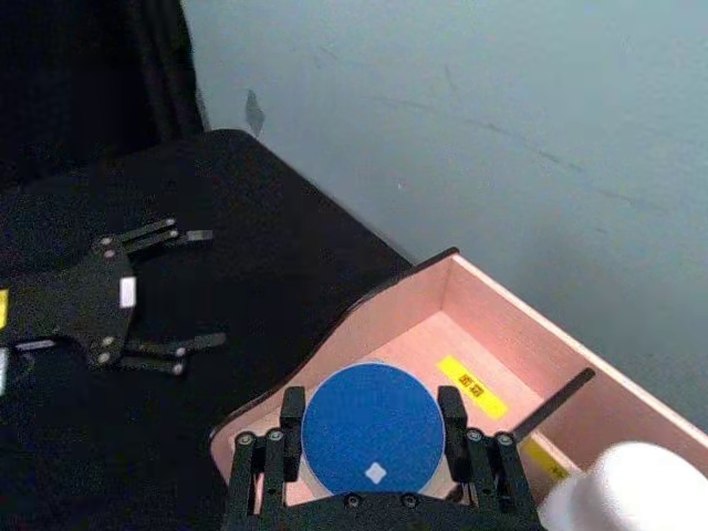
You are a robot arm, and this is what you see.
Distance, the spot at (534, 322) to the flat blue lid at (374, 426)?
145 mm
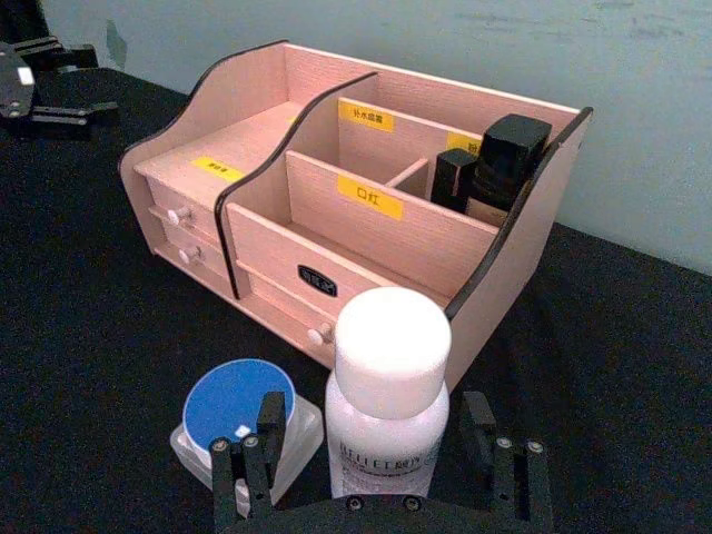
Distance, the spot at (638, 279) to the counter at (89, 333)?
431 mm
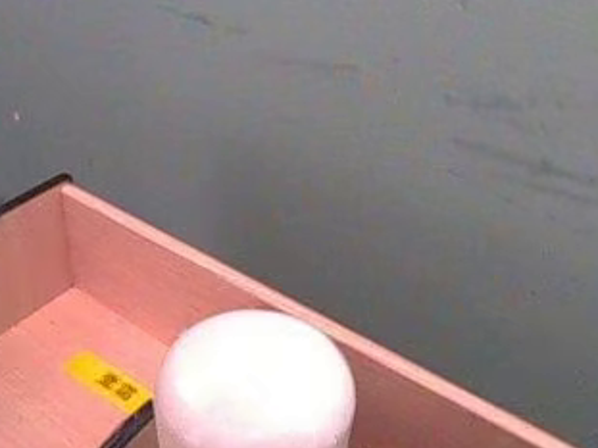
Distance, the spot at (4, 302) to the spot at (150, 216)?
145 mm
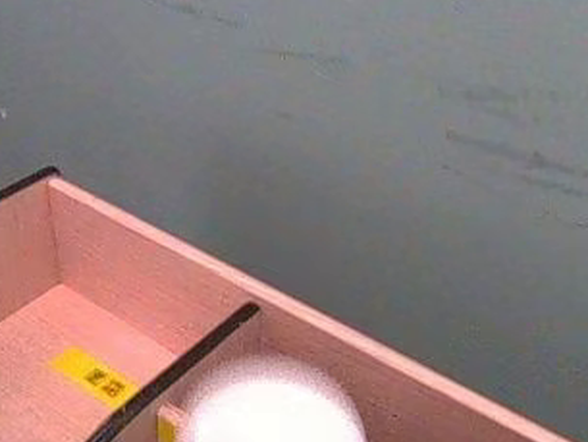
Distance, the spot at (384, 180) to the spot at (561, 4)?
98 mm
